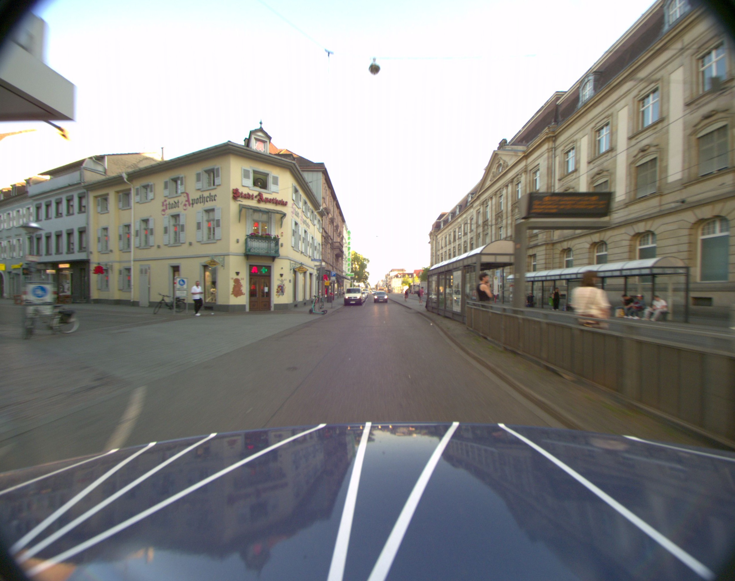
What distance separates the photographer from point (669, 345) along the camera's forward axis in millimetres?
7693

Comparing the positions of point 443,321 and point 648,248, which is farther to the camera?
point 648,248

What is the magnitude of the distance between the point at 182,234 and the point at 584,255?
31.6m

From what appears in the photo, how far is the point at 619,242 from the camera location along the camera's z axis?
1901 centimetres

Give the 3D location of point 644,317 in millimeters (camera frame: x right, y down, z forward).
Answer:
(13454, 1162, 12575)

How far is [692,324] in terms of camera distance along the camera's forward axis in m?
12.2

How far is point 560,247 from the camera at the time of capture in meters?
24.9

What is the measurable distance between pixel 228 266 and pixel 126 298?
12.5 metres

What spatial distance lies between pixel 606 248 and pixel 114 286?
40.2 m

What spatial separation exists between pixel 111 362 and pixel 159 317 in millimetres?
9950

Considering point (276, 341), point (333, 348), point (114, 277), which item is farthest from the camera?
point (114, 277)

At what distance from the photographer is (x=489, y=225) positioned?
38.8 metres

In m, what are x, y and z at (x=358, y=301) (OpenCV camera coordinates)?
(-1.14, 0.79, 26.80)

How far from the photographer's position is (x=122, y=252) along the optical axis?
21358 millimetres

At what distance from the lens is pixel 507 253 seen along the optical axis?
8.61m

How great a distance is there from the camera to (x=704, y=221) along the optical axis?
14337 mm

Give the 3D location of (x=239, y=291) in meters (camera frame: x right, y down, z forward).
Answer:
(-8.23, -0.15, 16.46)

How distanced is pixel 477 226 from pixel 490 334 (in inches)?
1667

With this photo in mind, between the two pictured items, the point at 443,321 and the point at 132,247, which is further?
the point at 132,247

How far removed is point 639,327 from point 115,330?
869 inches

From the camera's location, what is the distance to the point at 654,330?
1059 cm

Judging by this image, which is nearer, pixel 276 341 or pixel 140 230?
pixel 276 341

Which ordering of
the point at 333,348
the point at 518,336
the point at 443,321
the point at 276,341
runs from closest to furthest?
the point at 518,336 < the point at 333,348 < the point at 276,341 < the point at 443,321
